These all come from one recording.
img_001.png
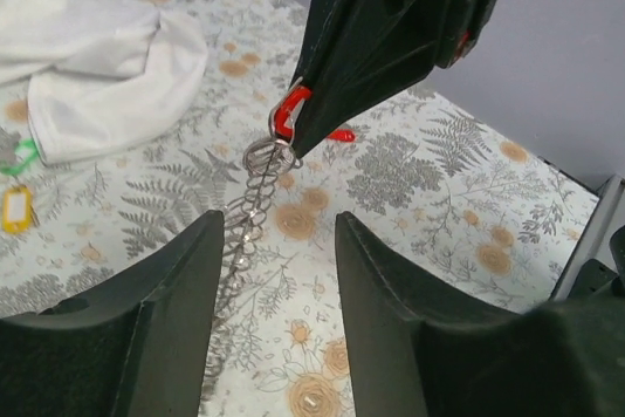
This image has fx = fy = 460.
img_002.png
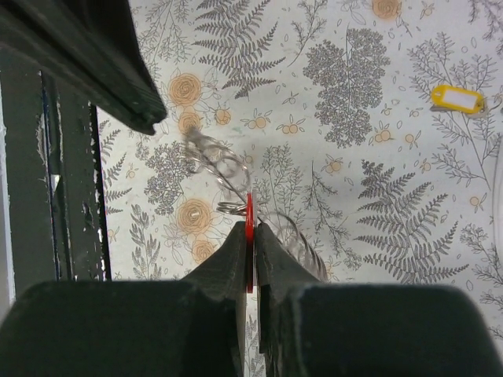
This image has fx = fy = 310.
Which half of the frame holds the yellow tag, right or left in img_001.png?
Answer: left
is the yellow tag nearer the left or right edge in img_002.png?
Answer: right
